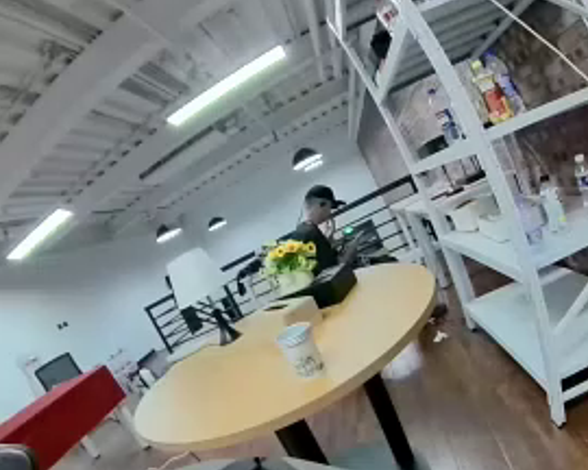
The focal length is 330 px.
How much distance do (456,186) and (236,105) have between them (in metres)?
2.765

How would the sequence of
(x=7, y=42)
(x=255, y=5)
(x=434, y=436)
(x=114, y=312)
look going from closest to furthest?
(x=434, y=436)
(x=7, y=42)
(x=255, y=5)
(x=114, y=312)

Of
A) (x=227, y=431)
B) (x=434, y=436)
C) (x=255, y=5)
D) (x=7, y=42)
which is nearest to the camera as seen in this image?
(x=227, y=431)

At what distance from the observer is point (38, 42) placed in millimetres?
1710

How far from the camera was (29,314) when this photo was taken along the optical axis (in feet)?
12.453

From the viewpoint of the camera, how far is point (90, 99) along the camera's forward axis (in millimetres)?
2121

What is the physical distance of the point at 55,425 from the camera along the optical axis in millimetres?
1381

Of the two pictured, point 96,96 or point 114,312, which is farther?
point 114,312

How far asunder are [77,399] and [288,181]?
3908mm

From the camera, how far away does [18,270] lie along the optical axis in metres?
3.943

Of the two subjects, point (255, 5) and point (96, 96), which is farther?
point (255, 5)

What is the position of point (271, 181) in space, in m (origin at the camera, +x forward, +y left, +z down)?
(4.867, 0.328, -0.785)

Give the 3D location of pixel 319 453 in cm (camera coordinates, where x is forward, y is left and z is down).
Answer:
(71.7, -7.2, 54.9)

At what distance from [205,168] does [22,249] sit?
8.815 feet

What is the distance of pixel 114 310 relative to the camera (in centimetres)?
462.6

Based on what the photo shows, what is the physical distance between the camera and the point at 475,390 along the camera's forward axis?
4.057ft

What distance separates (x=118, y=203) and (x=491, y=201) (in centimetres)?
486.2

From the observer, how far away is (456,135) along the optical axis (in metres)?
1.195

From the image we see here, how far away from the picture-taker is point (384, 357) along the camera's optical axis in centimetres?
53.1

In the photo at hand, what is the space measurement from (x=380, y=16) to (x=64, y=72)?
216.9 centimetres

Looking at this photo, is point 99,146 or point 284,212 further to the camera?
point 284,212

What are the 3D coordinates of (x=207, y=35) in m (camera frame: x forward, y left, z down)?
(2.660, 0.698, -1.730)

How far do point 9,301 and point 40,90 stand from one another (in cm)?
319.0
